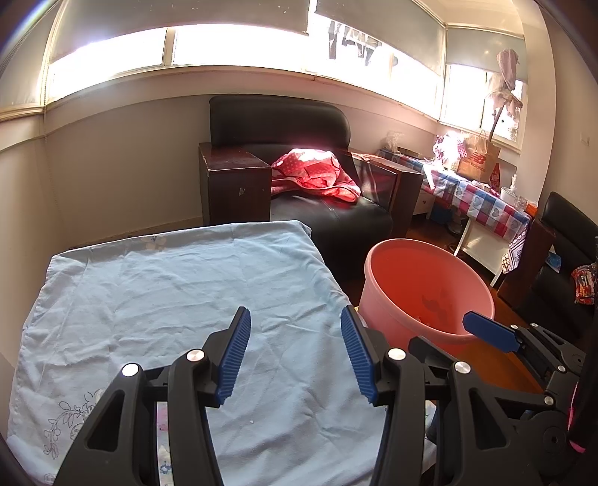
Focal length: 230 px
Input: Next: depth of point 401,169 minus depth of the light blue cloth at 168,292. (Unit: centimetres)
Output: 60.3
Input: point 99,277 vs point 463,147, which is further away
Output: point 463,147
Input: Tell me if point 120,344 is nearer to the camera than 10 cm. (yes/no)
Output: no
